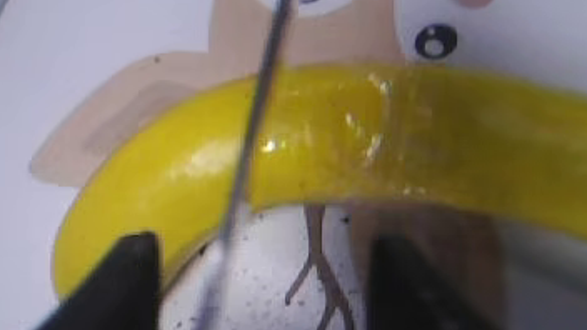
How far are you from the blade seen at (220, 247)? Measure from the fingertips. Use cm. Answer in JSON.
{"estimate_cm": 10.0}
